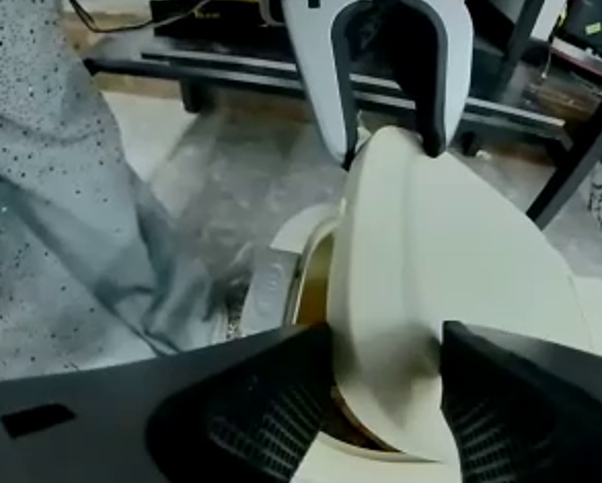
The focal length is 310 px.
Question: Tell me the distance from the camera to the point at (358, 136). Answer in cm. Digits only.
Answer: 15.6

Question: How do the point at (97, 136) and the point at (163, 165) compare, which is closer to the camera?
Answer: point at (97, 136)

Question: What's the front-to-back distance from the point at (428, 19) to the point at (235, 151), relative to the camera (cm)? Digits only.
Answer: 74.5

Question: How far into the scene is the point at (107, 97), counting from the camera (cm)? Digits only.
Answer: 100.1

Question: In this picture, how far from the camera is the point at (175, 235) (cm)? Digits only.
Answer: 51.3

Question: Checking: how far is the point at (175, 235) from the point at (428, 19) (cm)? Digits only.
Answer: 47.8

